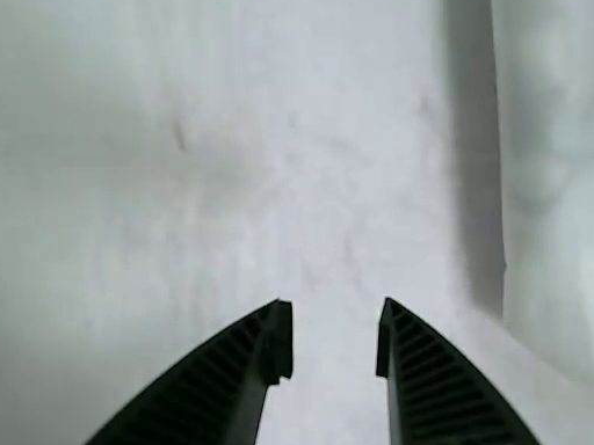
From the viewpoint of this photo, the spot at pixel (142, 202) is 17 cm away.
In the comparison between the spot at pixel (49, 384) and the spot at pixel (506, 37), the closer to the camera is the spot at pixel (506, 37).
The image puts the spot at pixel (131, 51) at a depth of 16 cm.
The z-distance from the camera to the spot at pixel (321, 272) is 17 cm.
The spot at pixel (570, 294) lies at roughly 17 cm from the camera.
Between the spot at pixel (321, 272) and the spot at pixel (131, 51), the distance is 9 cm.
